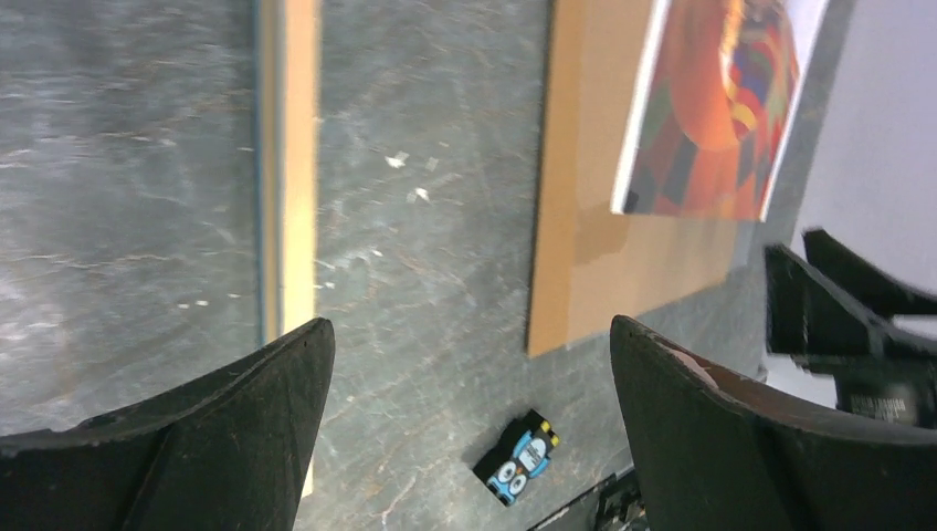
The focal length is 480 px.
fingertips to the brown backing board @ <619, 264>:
28.5 centimeters.
